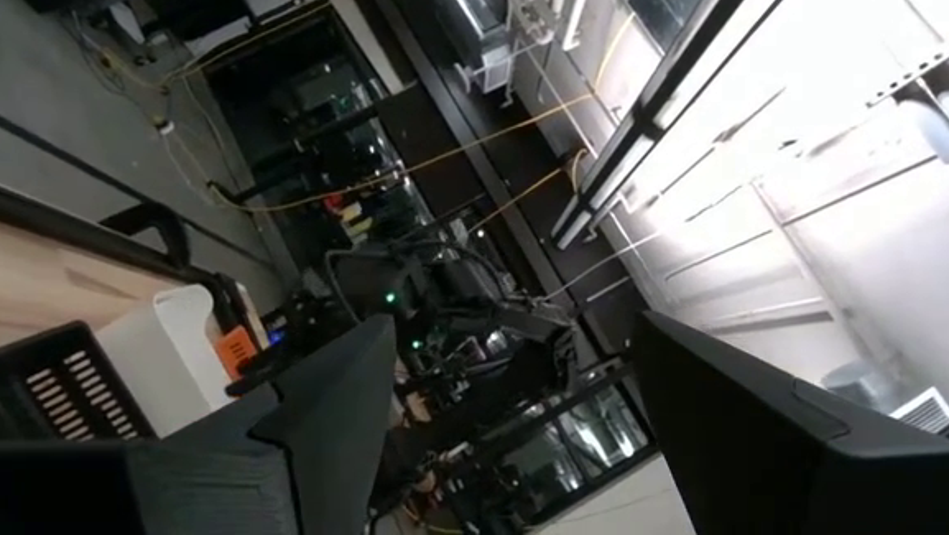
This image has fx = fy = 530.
[request] Please state the horizontal and vertical adjustment that aligns the gripper's axis with the black basket at x=40, y=389.
(A) right: 0.304 m, then up: 0.163 m
(B) left: 0.304 m, then up: 0.163 m
(C) left: 0.304 m, then down: 0.163 m
(D) right: 0.304 m, then down: 0.163 m
[reply] (C) left: 0.304 m, then down: 0.163 m
[request] Quick check: fingertips to the black basket at x=40, y=389, along the approach axis, how far?
(A) 0.211 m
(B) 0.642 m
(C) 0.121 m
(D) 0.368 m
[reply] (A) 0.211 m
